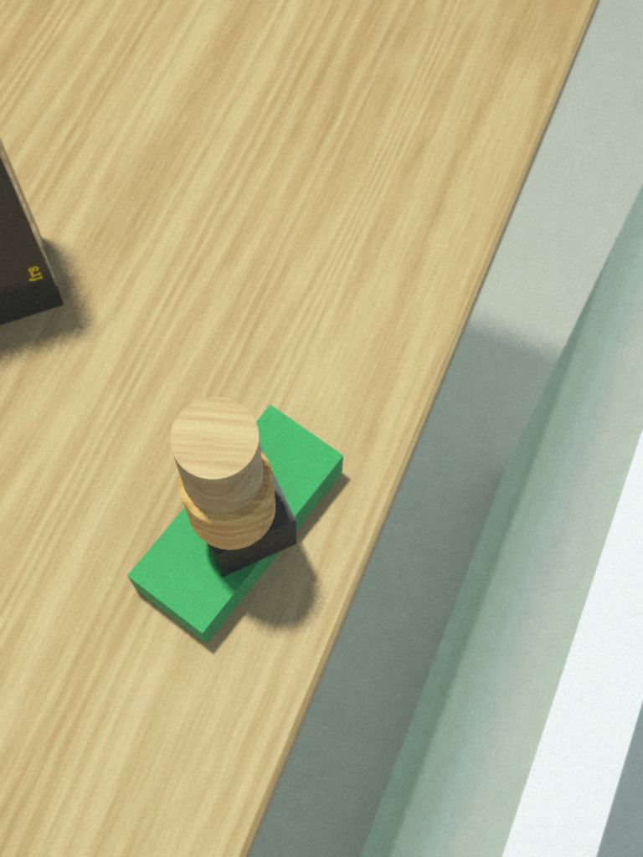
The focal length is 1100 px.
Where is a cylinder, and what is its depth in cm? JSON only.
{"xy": [218, 454], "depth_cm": 32.7}
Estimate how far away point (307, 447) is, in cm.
42.9
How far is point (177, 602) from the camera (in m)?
0.405
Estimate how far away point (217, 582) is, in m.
0.408
